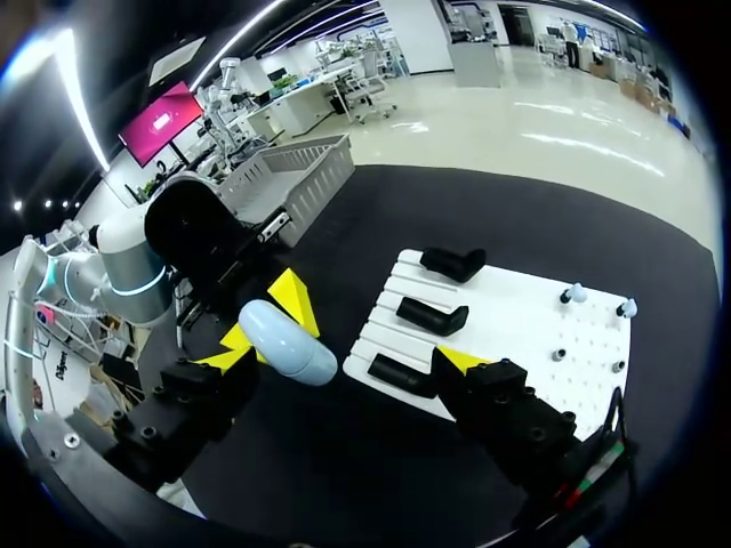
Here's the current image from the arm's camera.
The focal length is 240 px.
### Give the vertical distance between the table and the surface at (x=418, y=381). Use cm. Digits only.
2.2

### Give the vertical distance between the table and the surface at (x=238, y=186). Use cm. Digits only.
3.6

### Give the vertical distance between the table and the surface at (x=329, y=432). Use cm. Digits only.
0.0

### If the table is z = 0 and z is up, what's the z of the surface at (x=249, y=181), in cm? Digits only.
2.3

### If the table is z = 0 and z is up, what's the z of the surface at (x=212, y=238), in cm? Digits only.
15.2

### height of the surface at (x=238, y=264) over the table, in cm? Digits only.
13.0

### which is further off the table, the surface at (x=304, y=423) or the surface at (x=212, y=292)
surface at (x=212, y=292)

